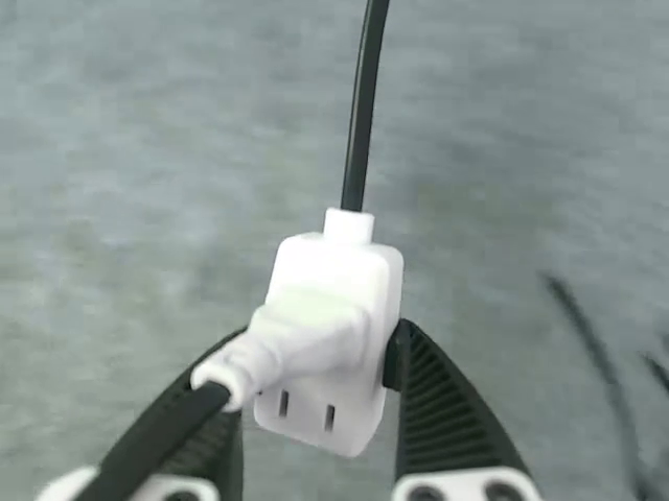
Query: Check which of the white socket block at (344, 265) and the spot at (83, 20) is farther from the camera. Answer in a sentence.
Result: Between the white socket block at (344, 265) and the spot at (83, 20), the more distant from the lens is the spot at (83, 20).
Query: What is the depth value of the spot at (562, 80)? (in centimeters) Answer in a sentence.
Result: Measured from the camera, the spot at (562, 80) is 25.0 cm away.
Query: Can you estimate how far the white socket block at (344, 265) is from the spot at (562, 80)? (in centimeters) Reply in plain English.
Result: Straight-line distance, the spot at (562, 80) to the white socket block at (344, 265): 19.5 cm.
Query: I want to know how far the spot at (600, 254) is from the spot at (83, 20). (in centimeters) Answer in a sentence.
Result: The distance separating the spot at (600, 254) and the spot at (83, 20) is roughly 28.0 cm.
Query: In this picture, how far from the camera is the spot at (600, 254)? (in centimeters) Answer in a sentence.
Result: From where the picture was taken, the spot at (600, 254) is about 25.1 cm away.
Query: Can you tell how far the spot at (52, 374) is from the camera? (in centimeters) Answer in a sentence.
Result: By my estimate, the spot at (52, 374) is 21.9 cm from the camera.
Query: Please determine how far apart the spot at (553, 433) and the spot at (52, 374) are. (in centimeters) Answer in a sentence.
Result: The estimated distance from the spot at (52, 374) to the spot at (553, 433) is 24.7 cm.
Query: 30 cm — is the spot at (58, 109) closer than that to the camera? Write 1 for yes and 0 for no.
Result: 1
